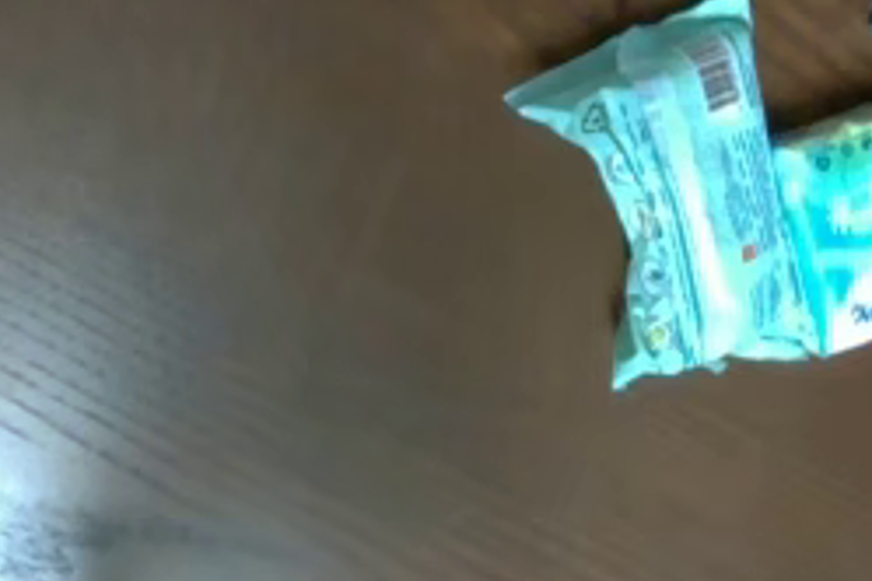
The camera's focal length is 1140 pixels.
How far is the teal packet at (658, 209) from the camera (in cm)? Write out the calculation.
Physical size ≈ 10.9 cm
Edge pixels: (625, 34), (689, 368)
Size in pixels = √((689 - 625)² + (368 - 34)²) = 340 px
Distance from the camera = focal length · physical size / size in pixels = 1140 · 10.9 / 340 = 36.5 cm
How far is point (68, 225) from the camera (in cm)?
35.8
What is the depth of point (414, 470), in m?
0.39
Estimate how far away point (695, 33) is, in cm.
35.9
